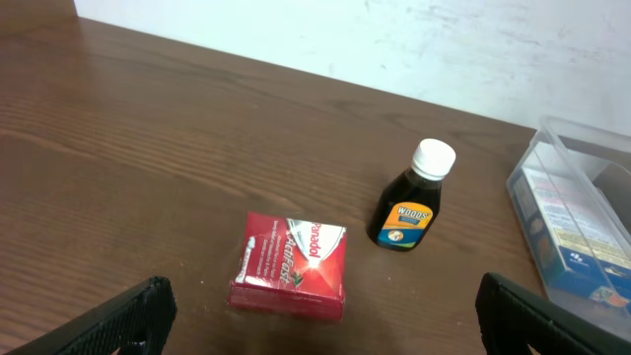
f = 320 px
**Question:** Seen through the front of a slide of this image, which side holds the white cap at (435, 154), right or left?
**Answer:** Right.

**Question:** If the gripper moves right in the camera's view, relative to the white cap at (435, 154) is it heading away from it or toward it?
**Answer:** Toward it.

